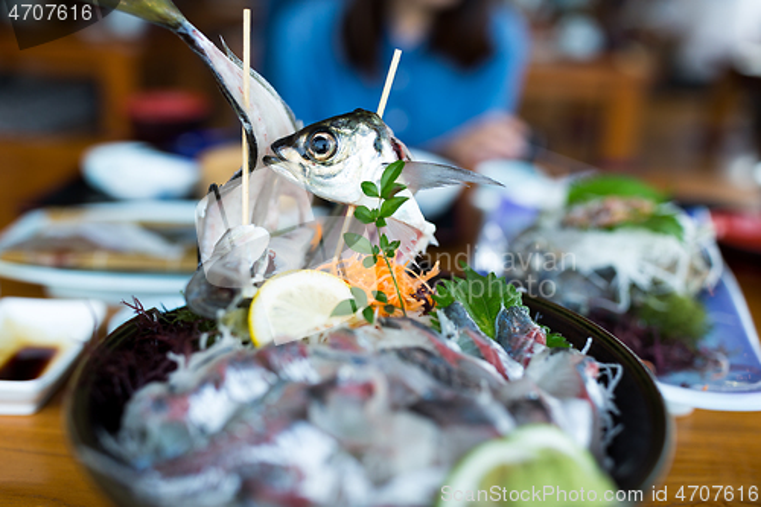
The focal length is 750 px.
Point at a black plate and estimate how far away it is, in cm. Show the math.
Position in the image: (627, 446)
Endpoints: (70, 424), (664, 405)
Apparent size = √((664 - 70)² + (424 - 405)²) = 594 px
Real size ≈ 23.0 cm
Depth = focal length · real size / apparent size = 750 · 23.0 / 594 = 29.0 cm
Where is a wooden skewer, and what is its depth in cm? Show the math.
Position in the image: (245, 108)
Endpoints: (245, 224), (247, 9)
Apparent size = √((247 - 245)² + (224 - 9)²) = 215 px
Real size ≈ 10.2 cm
Depth = focal length · real size / apparent size = 750 · 10.2 / 215 = 35.6 cm
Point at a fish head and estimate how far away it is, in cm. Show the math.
Position in the image: (337, 156)
Endpoints: (271, 168), (401, 143)
Apparent size = √((401 - 271)² + (168 - 143)²) = 132 px
Real size ≈ 6.1 cm
Depth = focal length · real size / apparent size = 750 · 6.1 / 132 = 34.7 cm
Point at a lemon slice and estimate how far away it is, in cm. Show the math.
Position in the image: (528, 472)
Endpoints: (448, 477), (606, 474)
Apparent size = √((606 - 448)² + (477 - 474)²) = 158 px
Real size ≈ 5.5 cm
Depth = focal length · real size / apparent size = 750 · 5.5 / 158 = 26.1 cm
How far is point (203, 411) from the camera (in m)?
0.276
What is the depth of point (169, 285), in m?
0.517
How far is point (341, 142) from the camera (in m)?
0.346
